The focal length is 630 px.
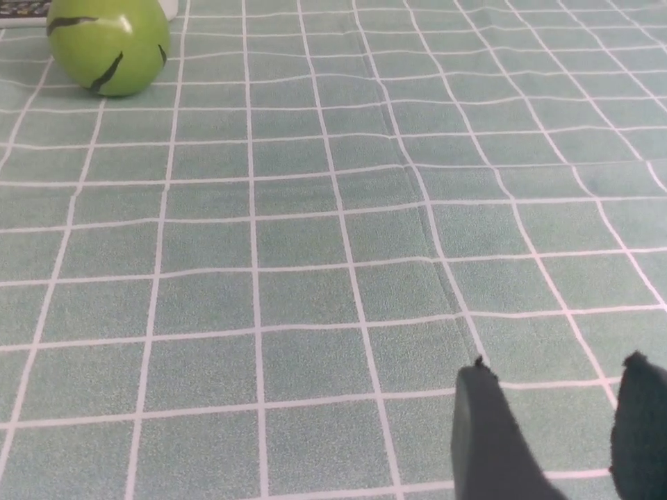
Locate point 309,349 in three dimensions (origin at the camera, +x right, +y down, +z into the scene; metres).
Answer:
(-0.010, 0.043, 0.271)

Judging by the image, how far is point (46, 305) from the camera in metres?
0.287

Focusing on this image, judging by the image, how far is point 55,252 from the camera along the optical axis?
1.028 ft

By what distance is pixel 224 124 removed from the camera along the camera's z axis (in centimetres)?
40.9

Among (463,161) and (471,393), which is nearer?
(471,393)

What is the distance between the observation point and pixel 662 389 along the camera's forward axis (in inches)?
3.88

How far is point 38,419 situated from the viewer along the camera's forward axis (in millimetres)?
242

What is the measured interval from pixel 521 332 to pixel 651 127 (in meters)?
0.217

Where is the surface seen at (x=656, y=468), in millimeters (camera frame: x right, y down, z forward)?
(48, 33, 95)

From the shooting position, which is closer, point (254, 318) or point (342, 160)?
point (254, 318)

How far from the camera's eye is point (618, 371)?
267mm

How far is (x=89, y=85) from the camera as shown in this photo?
0.406 metres

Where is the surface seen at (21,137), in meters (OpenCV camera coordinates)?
(-0.193, -0.070, 0.386)

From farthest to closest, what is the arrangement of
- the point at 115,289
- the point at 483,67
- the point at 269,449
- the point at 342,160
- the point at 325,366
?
the point at 483,67 → the point at 342,160 → the point at 115,289 → the point at 325,366 → the point at 269,449

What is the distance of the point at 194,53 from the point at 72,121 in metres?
0.122

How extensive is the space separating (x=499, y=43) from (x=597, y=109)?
0.113 metres

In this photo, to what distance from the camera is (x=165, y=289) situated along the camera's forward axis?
297 mm

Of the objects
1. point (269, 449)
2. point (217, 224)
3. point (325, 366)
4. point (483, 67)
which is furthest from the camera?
point (483, 67)

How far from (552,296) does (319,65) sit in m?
0.264

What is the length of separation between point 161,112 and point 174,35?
12.1cm

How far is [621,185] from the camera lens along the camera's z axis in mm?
368

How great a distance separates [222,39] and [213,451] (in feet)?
1.202
